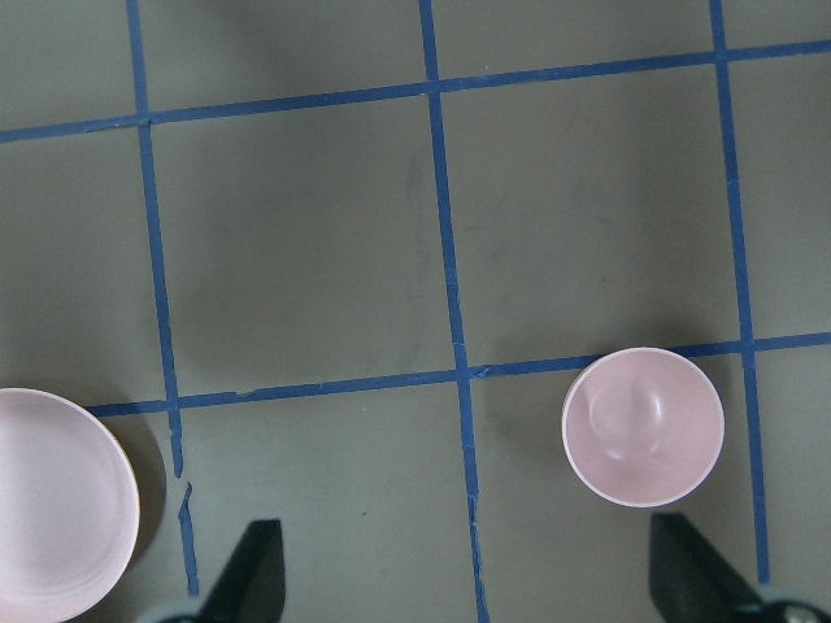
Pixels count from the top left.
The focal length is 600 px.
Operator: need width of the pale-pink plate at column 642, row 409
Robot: 11.9 cm
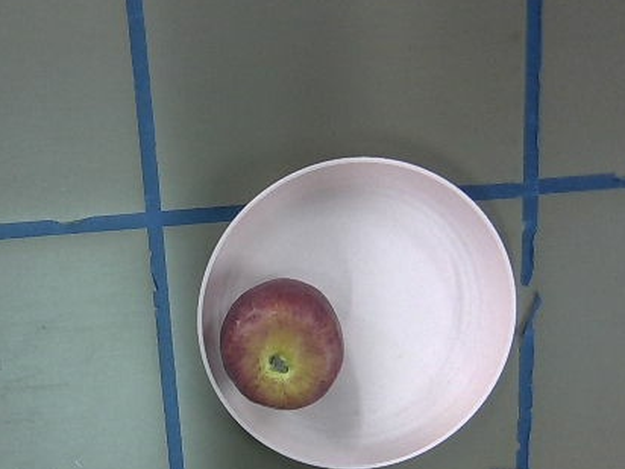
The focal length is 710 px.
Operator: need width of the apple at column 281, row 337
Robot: 6.9 cm
